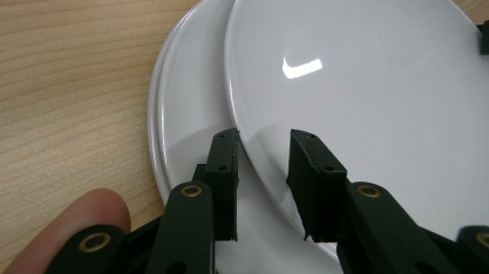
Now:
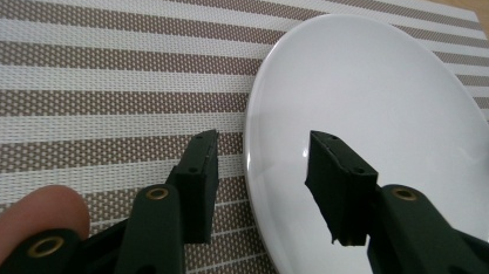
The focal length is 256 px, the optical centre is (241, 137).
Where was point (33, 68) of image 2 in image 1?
out of view
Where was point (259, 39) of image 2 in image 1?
out of view
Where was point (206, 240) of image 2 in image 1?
on the gripper
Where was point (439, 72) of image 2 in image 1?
out of view
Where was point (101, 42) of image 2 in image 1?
out of view
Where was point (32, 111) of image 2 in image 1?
out of view
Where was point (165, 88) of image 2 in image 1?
out of view
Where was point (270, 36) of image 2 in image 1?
out of view
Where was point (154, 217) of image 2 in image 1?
on the gripper
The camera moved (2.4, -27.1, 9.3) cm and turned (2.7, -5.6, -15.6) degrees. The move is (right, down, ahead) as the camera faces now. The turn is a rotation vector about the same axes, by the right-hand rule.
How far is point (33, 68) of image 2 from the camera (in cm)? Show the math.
In image 1: out of view, so can't triangulate
Depth by eye: about 10.8 cm
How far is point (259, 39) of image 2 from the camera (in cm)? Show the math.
In image 1: out of view, so can't triangulate
Depth by eye: about 16.0 cm
